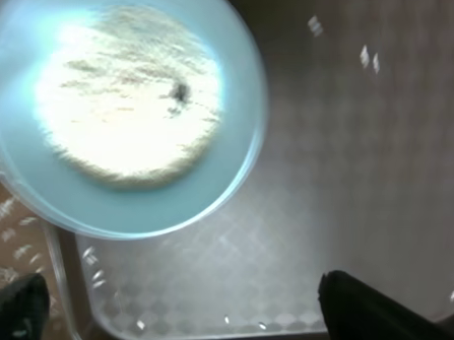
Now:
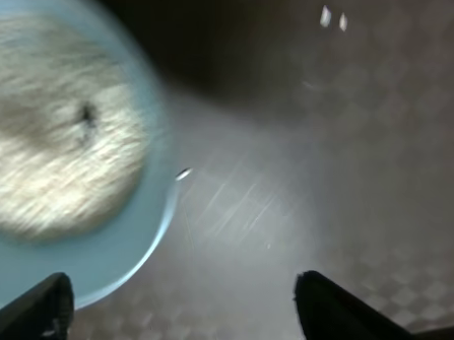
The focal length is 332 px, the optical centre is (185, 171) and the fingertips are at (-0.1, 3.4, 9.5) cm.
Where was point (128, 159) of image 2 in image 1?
[204, 133]
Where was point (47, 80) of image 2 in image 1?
[156, 61]
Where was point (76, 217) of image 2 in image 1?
[152, 171]
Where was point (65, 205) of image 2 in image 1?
[146, 160]
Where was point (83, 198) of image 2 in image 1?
[161, 157]
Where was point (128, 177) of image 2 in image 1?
[199, 147]
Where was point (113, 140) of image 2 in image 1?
[196, 116]
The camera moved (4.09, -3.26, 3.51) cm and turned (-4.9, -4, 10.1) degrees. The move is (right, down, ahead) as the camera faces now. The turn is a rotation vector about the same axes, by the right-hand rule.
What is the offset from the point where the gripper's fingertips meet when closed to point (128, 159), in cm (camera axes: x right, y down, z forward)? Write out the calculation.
Same point in image 1: (204, 133)
Lens distortion: small
Corrected for the turn = (204, 133) rotated by (4.9, 4, -10.1) degrees = (218, 99)
Disparity in x = 218 - 128 = 90 px
Pixels from centre = 218 - 185 = 33 px
Depth = (focal length * move right - pixels from centre * move ahead) / disparity = (332 * 4.09 - 33 * 3.51) / 90 = (1357.88 - 115.83) / 90 = 1242.05 / 90 = 13.8 cm
Right of the camera = (x - centre x) * depth / focal length = (128 - 185) * 13.8 / 332 = -2.4 cm
Down from the camera = (y - centre y) * depth / focal length = (159 - 171) * 13.8 / 332 = -0.5 cm
From the fingertips = (right, down, depth) - fingertips = (-2.4, -0.5, 13.8) - (-0.1, 3.4, 9.5) = (-2.3, -3.9, 4.3) cm
Between the fingers? no
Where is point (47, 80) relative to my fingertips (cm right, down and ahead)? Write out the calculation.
Same point in image 1: (156, 61)
Lens distortion: small
Corrected for the turn = (156, 61) rotated by (4.9, 4, -10.1) degrees = (157, 34)
Disparity in x = 157 - 47 = 110 px
Pixels from centre = 157 - 185 = -28 px
Depth = (focal length * move right - pixels from centre * move ahead) / disparity = (332 * 4.09 - (-28) * 3.51) / 110 = (1357.88 - (-98.28)) / 110 = 1456.16 / 110 = 13.2 cm
Right of the camera = (x - centre x) * depth / focal length = (47 - 185) * 13.2 / 332 = -5.5 cm
Down from the camera = (y - centre y) * depth / focal length = (80 - 171) * 13.2 / 332 = -3.6 cm
From the fingertips = (right, down, depth) - fingertips = (-5.5, -3.6, 13.2) - (-0.1, 3.4, 9.5) = (-5.4, -7.0, 3.7) cm
Between the fingers? no
